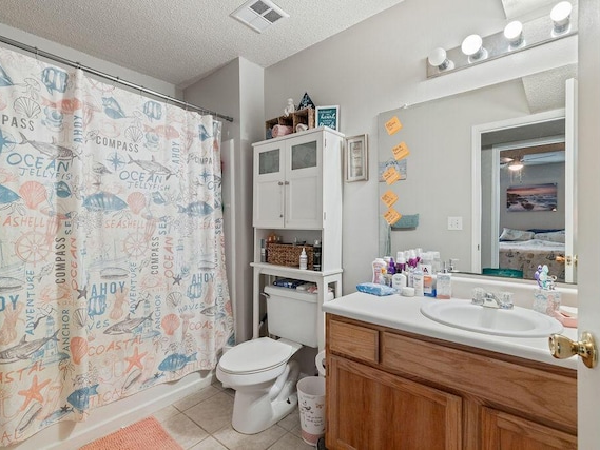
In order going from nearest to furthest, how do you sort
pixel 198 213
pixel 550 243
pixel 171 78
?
1. pixel 550 243
2. pixel 198 213
3. pixel 171 78

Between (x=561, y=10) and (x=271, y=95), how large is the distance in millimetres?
1778

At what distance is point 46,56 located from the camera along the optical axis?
4.92 feet

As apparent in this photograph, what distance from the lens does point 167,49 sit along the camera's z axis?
2.20 meters

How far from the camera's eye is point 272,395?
6.28 feet

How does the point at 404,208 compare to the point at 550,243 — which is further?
the point at 404,208

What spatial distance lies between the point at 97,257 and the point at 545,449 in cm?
211

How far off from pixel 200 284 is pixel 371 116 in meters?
1.64

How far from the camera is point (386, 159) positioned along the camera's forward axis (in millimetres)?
1867

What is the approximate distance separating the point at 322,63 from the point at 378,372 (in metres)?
1.98

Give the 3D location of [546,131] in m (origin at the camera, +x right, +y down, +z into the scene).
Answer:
(1.08, -0.41, 1.39)

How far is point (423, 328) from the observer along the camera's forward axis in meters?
1.17

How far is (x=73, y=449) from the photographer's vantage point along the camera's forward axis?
1604 millimetres

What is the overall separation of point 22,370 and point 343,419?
1.56 meters

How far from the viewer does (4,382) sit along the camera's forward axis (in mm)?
1374

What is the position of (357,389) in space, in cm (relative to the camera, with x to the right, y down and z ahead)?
(25, 73, 137)

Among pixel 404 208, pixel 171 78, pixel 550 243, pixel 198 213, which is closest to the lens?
pixel 550 243

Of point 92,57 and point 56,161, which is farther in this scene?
point 92,57

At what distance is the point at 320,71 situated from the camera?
2.19m

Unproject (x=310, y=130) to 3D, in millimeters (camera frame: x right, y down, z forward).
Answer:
(64, -614, 1971)

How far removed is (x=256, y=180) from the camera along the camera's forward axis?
7.53ft

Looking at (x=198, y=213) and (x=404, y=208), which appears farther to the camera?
(x=198, y=213)

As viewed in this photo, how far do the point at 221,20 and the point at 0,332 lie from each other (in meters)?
2.08
